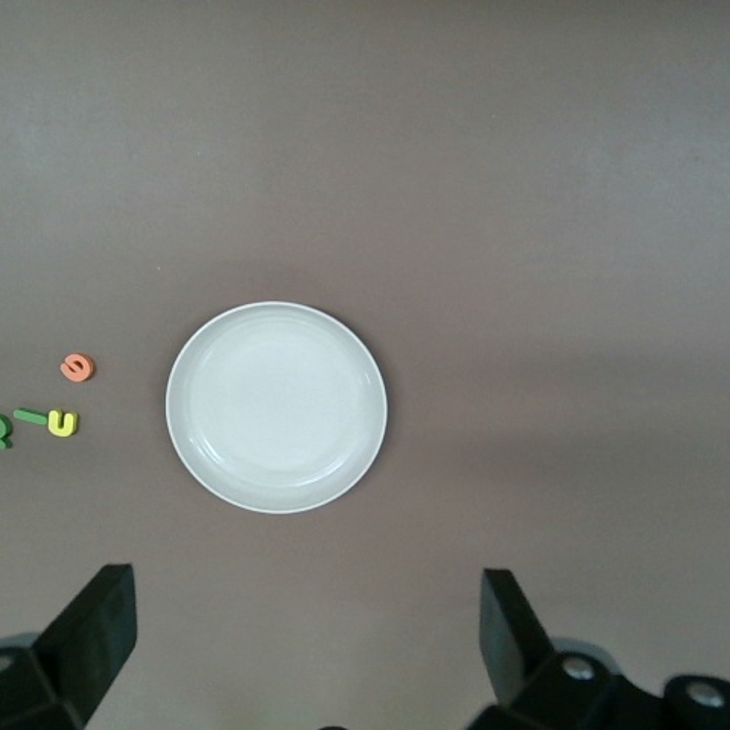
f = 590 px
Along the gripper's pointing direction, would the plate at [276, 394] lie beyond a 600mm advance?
nope
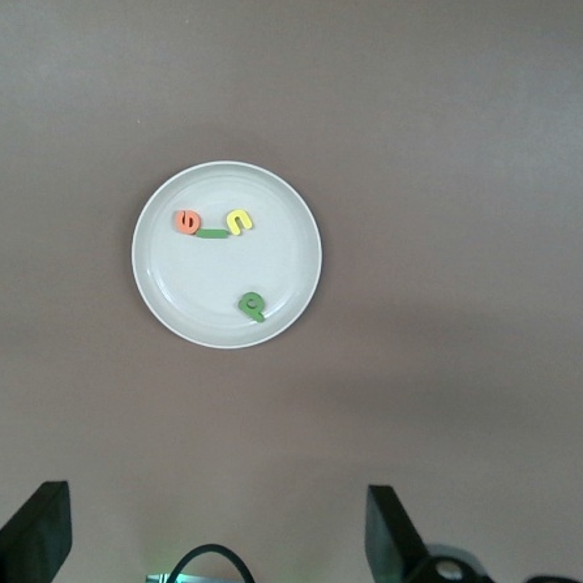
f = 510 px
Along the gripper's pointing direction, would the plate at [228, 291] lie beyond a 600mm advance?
nope
